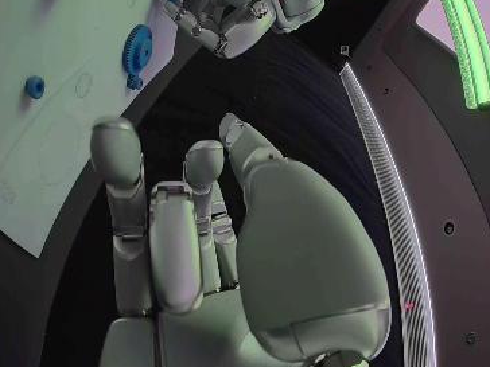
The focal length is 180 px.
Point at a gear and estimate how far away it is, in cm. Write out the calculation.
Position in the image: (136, 49)
Endpoints: (137, 24), (137, 89)
Size in the image = 89 - 24 = 65 px
Physical size ~ 7.8 cm
Depth = focal length * physical size / size in the image = 180 * 7.8 / 65 = 21.6 cm
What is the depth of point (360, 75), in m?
2.362
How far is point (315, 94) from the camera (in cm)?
184.0
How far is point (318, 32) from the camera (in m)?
2.449
